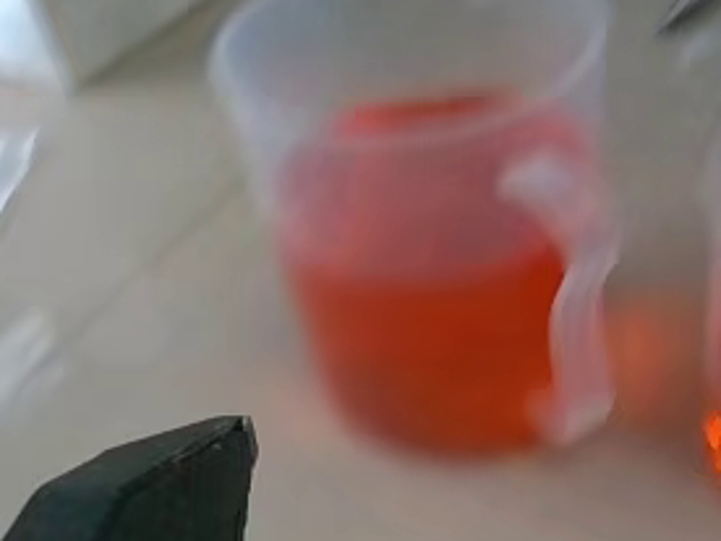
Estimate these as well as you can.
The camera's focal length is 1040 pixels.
Looking at the spot at x=662, y=453 and the spot at x=150, y=348, the camera sits closer to the spot at x=662, y=453.
